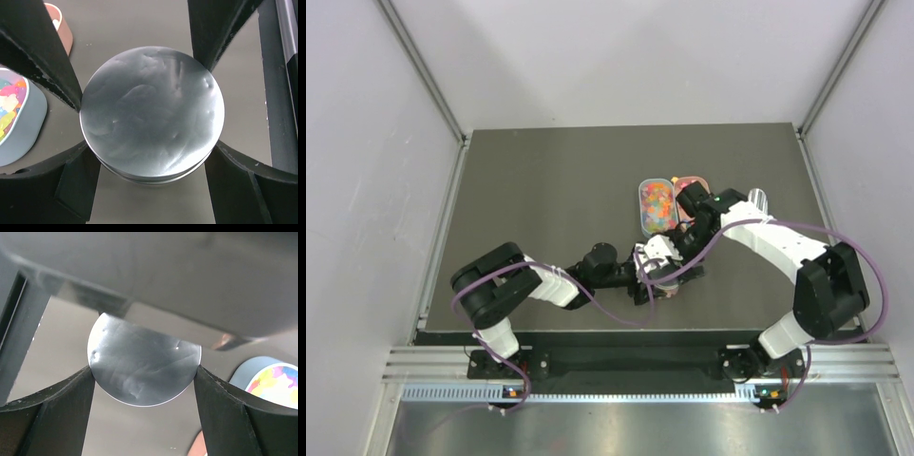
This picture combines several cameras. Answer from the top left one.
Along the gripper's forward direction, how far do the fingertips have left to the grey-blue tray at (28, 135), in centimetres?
Looks like 2.1 centimetres.
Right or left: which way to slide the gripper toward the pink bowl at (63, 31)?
Easy: left.
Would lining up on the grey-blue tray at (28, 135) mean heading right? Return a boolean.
false
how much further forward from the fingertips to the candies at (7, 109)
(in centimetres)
The candies at (7, 109) is 5.3 centimetres ahead.
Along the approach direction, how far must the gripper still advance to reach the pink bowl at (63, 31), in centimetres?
Around 15.0 centimetres forward.
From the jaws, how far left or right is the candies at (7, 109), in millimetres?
My estimate is 168 millimetres left.
